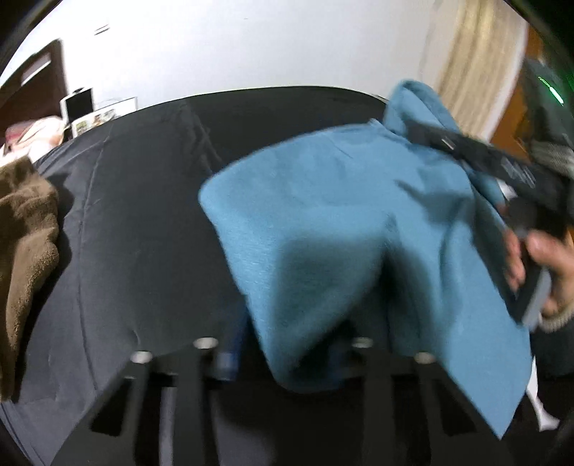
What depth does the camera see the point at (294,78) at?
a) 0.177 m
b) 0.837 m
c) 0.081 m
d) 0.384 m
b
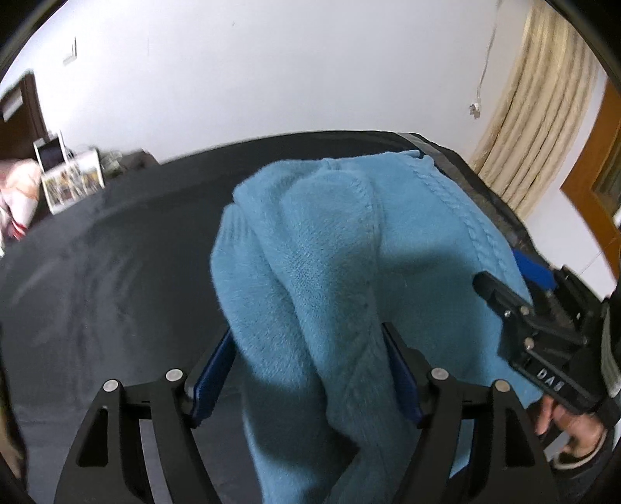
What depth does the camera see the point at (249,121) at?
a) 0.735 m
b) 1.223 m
a
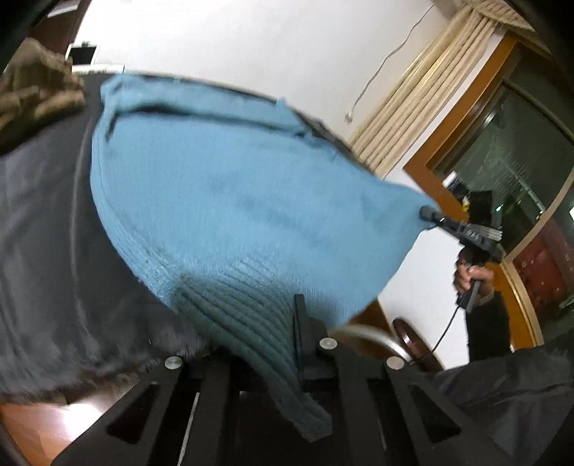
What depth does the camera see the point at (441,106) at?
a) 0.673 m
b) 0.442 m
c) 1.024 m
c
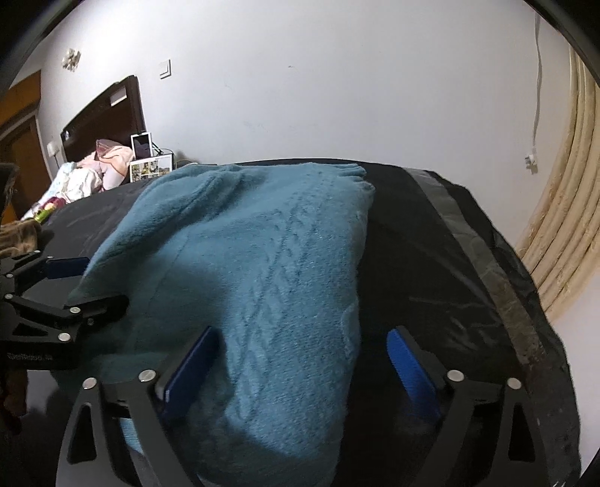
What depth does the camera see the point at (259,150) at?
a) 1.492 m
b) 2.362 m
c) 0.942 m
c
